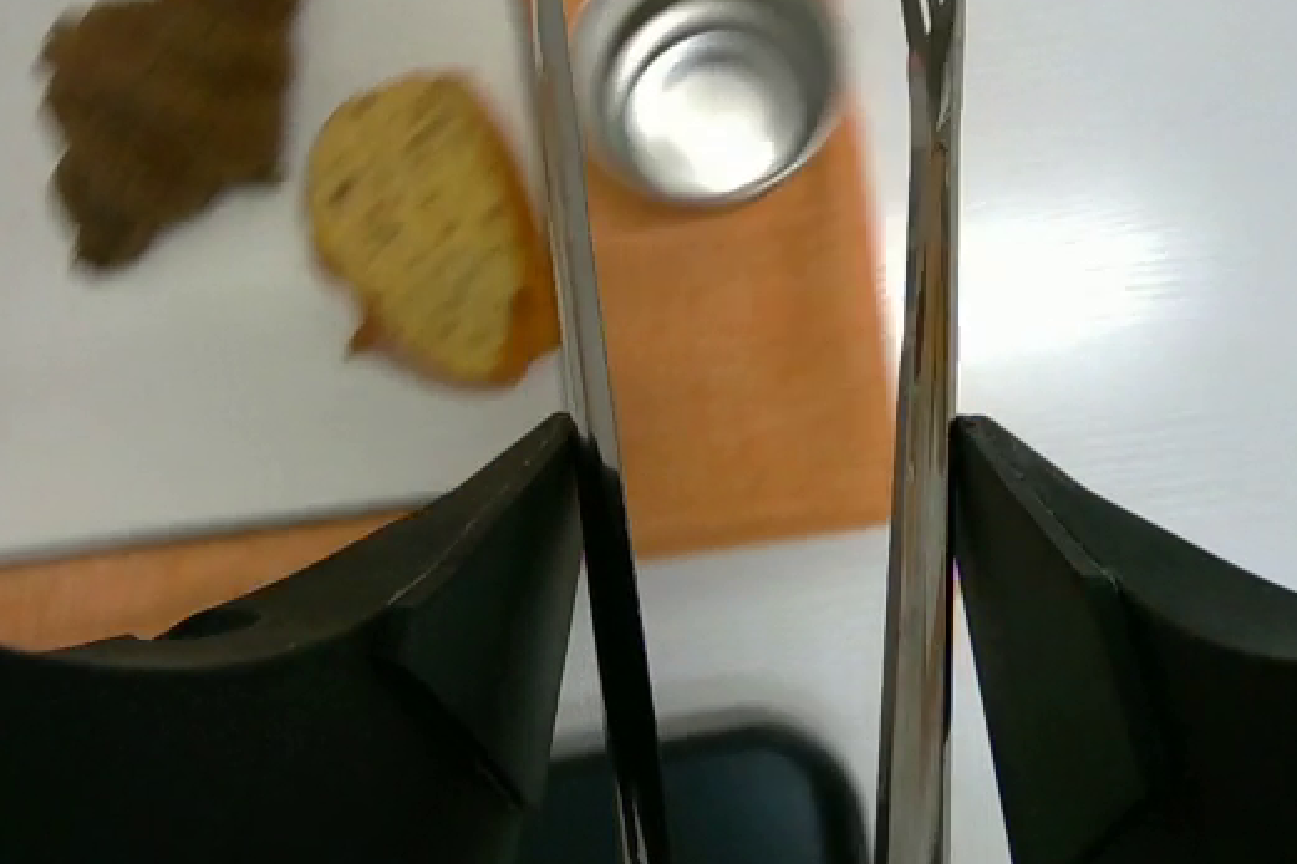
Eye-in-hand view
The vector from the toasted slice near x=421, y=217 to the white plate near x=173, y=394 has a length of 0.112 meters.
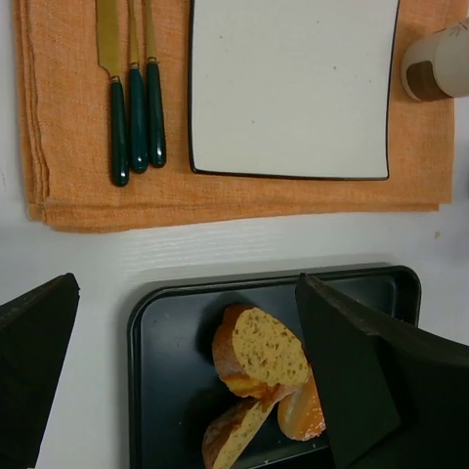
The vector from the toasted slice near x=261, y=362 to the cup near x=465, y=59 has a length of 0.329 meters.
